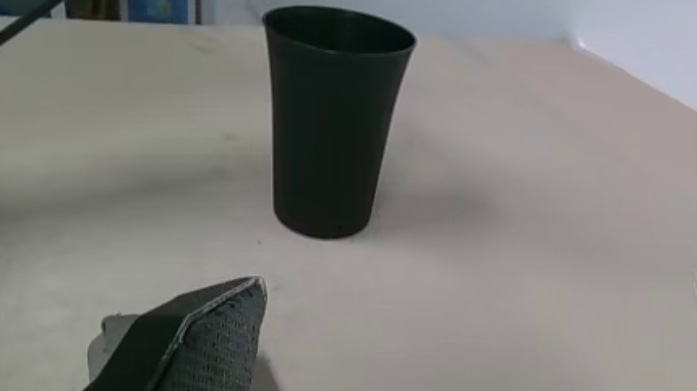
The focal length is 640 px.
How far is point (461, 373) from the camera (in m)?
0.286
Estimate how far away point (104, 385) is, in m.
0.066
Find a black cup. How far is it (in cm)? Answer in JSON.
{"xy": [336, 120], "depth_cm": 30.9}
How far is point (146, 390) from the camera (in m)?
0.065
